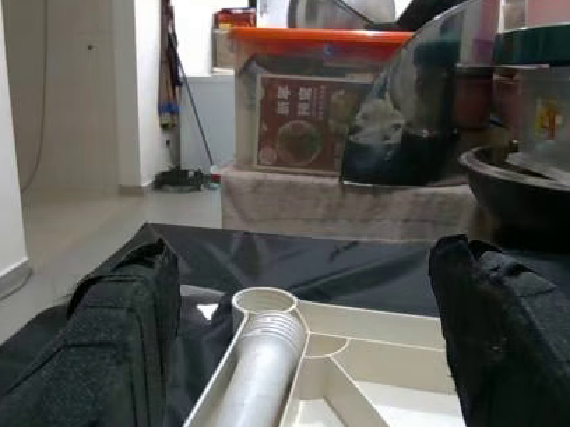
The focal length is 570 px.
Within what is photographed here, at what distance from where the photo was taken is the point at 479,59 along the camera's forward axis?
3.531 ft

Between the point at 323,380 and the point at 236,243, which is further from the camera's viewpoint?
the point at 236,243

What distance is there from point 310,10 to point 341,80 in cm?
68.9

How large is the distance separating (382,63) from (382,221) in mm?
291

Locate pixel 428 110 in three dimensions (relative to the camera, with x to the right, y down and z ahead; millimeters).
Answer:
(265, -189, 1060)

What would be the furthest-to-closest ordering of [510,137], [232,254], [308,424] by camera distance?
[510,137], [232,254], [308,424]

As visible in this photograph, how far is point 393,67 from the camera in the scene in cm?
102.8

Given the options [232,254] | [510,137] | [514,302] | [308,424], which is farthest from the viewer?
[510,137]

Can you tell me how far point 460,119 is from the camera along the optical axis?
109.7 centimetres

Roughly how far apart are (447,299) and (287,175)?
39.99 inches

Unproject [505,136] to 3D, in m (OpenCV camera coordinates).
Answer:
(0.409, -0.144, 1.074)

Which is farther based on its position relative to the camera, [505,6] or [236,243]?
[505,6]

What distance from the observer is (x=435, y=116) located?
3.503 ft

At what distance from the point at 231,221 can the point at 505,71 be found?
0.576 metres

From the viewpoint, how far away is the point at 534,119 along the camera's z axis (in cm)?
85.8

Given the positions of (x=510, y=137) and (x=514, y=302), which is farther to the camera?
(x=510, y=137)

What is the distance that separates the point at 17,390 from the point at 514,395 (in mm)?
61

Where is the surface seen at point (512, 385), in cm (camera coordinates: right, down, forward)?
(2.9, 2.2, 7.5)

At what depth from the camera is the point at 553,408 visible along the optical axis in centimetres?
6.7

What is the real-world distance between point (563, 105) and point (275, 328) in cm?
56.9

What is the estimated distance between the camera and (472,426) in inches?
3.48

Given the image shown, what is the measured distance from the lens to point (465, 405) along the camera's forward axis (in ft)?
0.300

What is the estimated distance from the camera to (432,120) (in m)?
1.068
